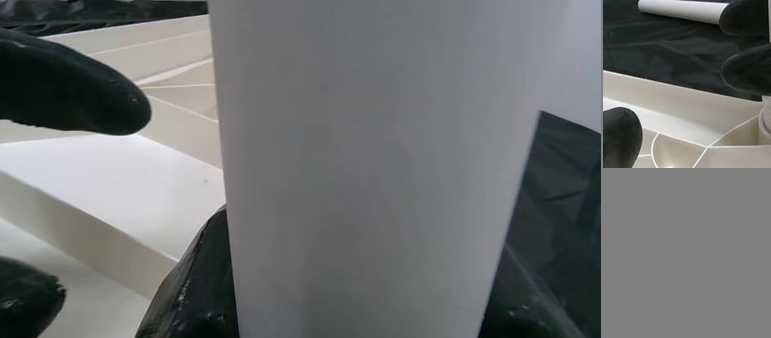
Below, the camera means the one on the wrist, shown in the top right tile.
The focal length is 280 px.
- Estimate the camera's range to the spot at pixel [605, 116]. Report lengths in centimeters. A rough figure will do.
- about 9 centimeters
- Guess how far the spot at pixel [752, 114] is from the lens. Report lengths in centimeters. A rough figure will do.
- about 19 centimeters
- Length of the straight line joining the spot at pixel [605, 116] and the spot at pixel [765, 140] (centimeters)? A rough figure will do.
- about 11 centimeters
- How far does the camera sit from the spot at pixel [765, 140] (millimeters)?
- about 168 millimeters
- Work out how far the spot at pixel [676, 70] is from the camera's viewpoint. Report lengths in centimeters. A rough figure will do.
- about 30 centimeters
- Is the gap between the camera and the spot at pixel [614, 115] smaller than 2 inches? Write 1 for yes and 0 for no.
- 0
